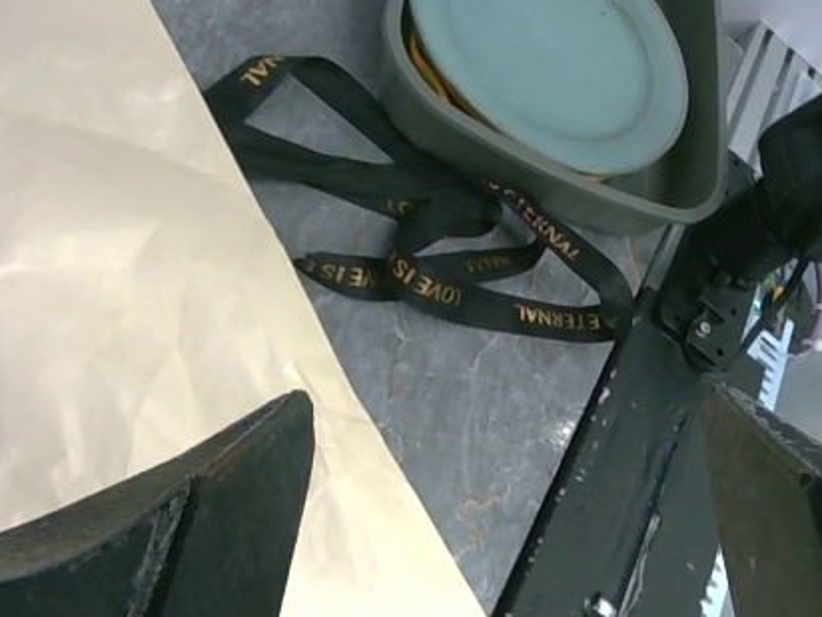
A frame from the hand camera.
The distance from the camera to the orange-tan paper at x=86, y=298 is 36 cm.
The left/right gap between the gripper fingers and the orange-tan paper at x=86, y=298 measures 20 cm to the left.
